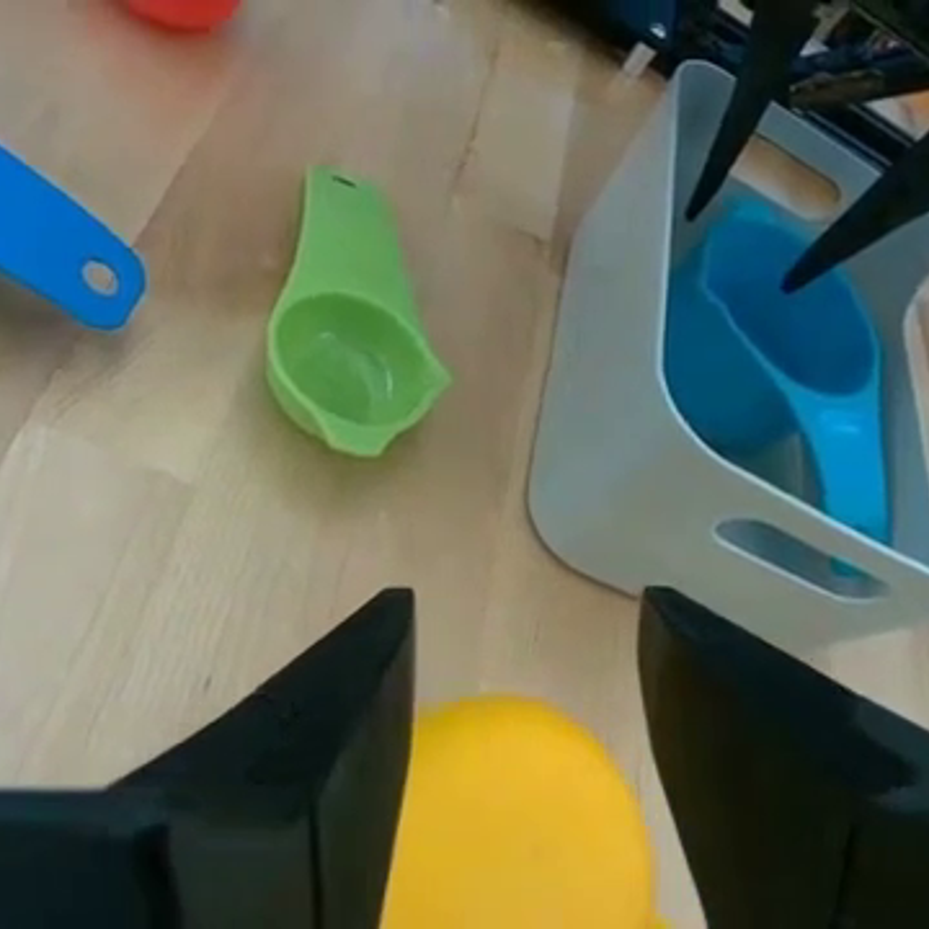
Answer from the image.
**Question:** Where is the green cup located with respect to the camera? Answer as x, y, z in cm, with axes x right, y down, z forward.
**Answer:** (-3.1, -3.6, 27.0)

